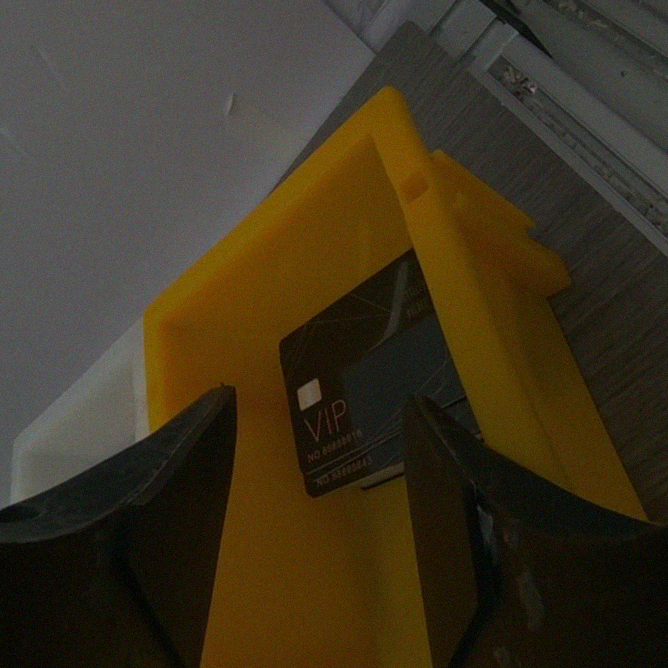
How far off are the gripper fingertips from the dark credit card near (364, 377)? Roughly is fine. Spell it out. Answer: five centimetres
